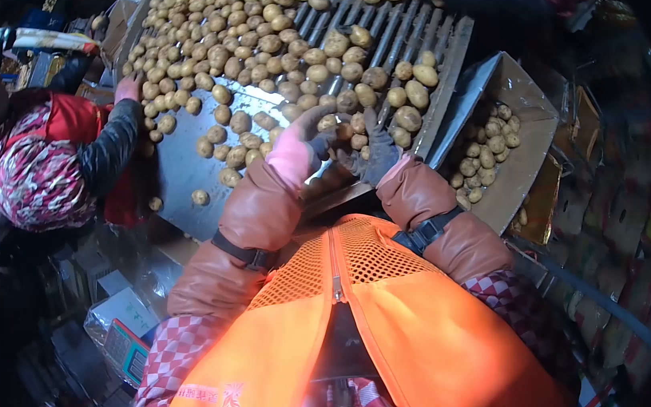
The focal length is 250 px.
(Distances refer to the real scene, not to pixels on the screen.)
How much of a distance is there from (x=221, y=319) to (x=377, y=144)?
34.7 cm

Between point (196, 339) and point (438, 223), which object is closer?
point (196, 339)

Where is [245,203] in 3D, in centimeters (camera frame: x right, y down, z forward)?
(-10.1, -0.1, 30.0)

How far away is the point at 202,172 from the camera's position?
22.67 inches

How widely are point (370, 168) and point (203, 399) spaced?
1.270 ft

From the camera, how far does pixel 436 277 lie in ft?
0.707

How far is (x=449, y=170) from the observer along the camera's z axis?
63.3 centimetres

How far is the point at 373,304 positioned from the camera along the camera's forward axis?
19.2 cm

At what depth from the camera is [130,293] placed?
83.8 centimetres

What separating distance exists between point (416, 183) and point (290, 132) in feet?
0.653

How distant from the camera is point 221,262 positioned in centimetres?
29.4

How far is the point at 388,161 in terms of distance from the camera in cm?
38.5

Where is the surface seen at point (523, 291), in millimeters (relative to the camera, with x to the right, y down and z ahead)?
(223, 96, 194)

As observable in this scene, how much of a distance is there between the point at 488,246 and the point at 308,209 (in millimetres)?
356

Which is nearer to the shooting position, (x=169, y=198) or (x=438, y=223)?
(x=438, y=223)

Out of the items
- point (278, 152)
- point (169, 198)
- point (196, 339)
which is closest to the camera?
point (196, 339)

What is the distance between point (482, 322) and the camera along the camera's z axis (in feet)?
0.504

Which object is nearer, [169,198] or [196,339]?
[196,339]

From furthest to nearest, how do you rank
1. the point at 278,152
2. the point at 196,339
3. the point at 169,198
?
the point at 169,198 > the point at 278,152 > the point at 196,339

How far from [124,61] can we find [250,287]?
33.94 inches

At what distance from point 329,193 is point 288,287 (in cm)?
28.0

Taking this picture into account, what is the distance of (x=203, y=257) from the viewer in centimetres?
29.6

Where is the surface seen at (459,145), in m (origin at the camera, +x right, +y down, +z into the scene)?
(0.381, -0.165, 0.608)
